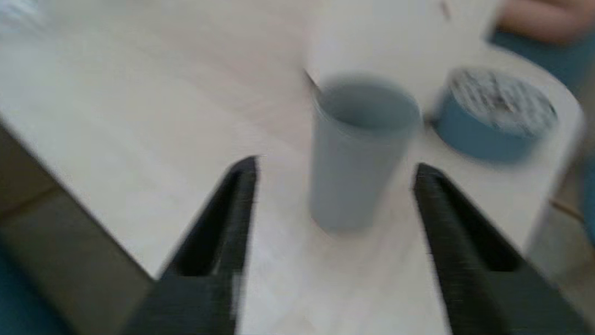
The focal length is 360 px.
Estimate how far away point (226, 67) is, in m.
0.545
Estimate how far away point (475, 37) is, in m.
0.385
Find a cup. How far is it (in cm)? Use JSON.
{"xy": [360, 151], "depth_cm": 25.4}
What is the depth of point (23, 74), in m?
0.488
